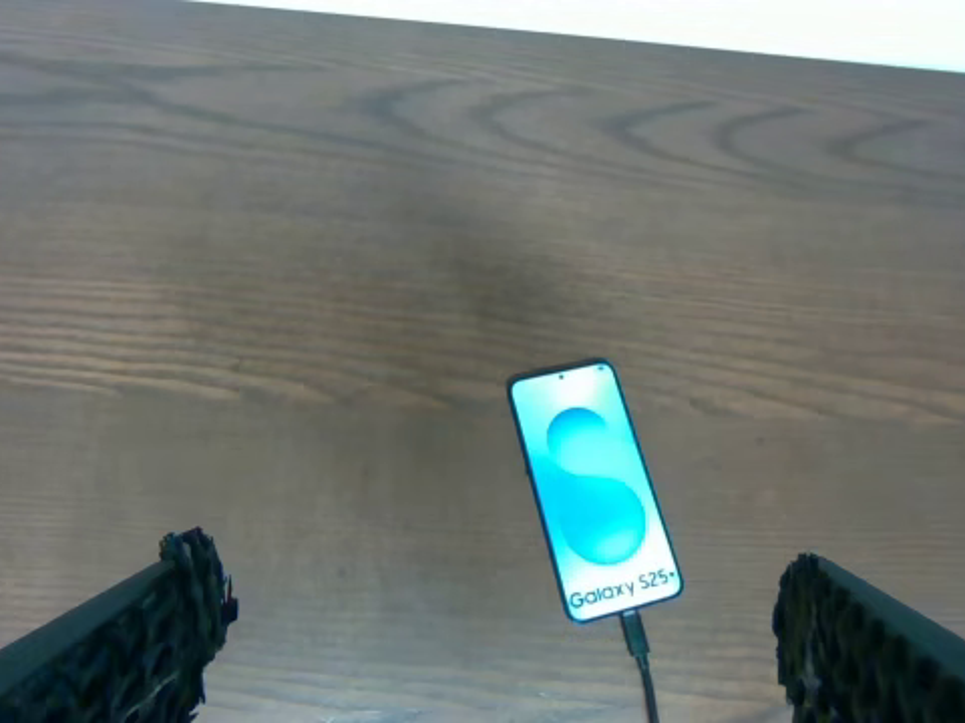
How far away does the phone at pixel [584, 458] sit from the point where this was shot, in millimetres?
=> It's about 426 millimetres away.
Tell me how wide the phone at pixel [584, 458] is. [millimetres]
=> About 74 millimetres across.
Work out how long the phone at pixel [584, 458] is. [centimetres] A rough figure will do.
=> Somewhere around 16 centimetres.
